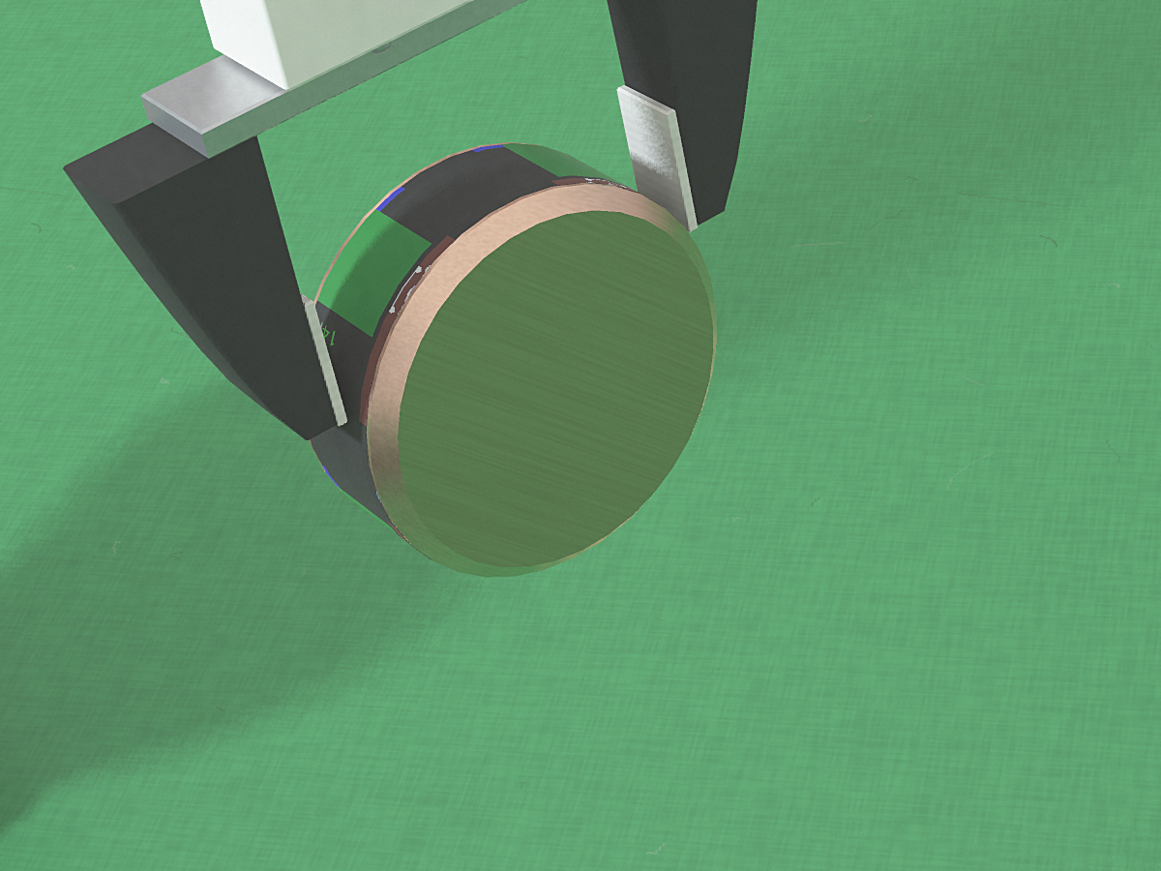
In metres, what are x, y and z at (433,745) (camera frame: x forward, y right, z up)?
(0.821, -0.041, -0.086)

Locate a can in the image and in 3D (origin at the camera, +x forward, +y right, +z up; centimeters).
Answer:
[513, 357], at (58.3, -1.3, 1.5)

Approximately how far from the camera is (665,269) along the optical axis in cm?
59.7

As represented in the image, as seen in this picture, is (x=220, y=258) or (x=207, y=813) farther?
(x=207, y=813)

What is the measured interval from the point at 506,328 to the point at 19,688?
0.337 m

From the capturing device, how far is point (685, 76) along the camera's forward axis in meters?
0.591

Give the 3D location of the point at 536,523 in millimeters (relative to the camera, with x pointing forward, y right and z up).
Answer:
(603, -9, -18)

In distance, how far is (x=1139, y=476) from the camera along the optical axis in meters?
0.874

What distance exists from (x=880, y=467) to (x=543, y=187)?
33.6cm

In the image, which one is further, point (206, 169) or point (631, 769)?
point (631, 769)

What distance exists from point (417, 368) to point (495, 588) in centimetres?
30.8

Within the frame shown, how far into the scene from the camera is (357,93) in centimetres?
111.9

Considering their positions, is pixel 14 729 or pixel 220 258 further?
pixel 14 729

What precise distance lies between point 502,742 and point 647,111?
0.879 ft

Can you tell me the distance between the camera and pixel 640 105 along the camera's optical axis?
0.601 meters

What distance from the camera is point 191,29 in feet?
3.866

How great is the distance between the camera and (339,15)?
533mm

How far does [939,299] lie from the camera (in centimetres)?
96.0
